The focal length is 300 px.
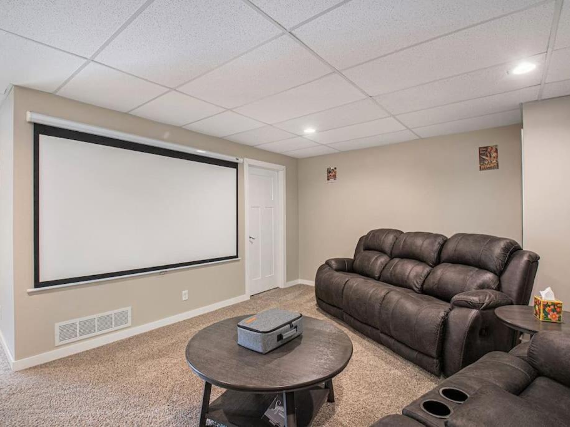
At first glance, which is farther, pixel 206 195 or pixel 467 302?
pixel 206 195

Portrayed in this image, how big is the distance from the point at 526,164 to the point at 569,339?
1946 millimetres

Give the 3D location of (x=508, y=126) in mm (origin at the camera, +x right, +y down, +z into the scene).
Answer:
(2661, -1036, 3666)

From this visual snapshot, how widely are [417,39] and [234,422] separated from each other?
2447 millimetres

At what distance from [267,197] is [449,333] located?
135 inches

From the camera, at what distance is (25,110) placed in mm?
2504

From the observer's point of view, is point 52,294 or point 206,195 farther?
point 206,195

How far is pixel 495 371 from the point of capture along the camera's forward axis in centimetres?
158

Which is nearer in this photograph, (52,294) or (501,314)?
(501,314)

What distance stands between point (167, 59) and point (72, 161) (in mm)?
1507

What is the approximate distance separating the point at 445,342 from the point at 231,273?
9.19 ft

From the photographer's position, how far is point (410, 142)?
441cm

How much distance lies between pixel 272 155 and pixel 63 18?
3.61 m

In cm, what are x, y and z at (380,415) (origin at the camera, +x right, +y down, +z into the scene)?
(60, 128, 194)

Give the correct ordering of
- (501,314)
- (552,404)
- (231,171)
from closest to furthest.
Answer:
(552,404), (501,314), (231,171)

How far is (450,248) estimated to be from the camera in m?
3.21

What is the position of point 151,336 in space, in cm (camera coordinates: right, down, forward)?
(-141, 129, 315)

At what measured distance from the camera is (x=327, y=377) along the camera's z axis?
1488mm

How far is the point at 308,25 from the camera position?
1697mm

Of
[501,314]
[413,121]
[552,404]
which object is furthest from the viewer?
[413,121]

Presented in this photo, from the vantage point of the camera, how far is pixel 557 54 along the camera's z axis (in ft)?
6.74

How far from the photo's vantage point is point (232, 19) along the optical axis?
1.63 m

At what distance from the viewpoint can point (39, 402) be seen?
6.68 feet
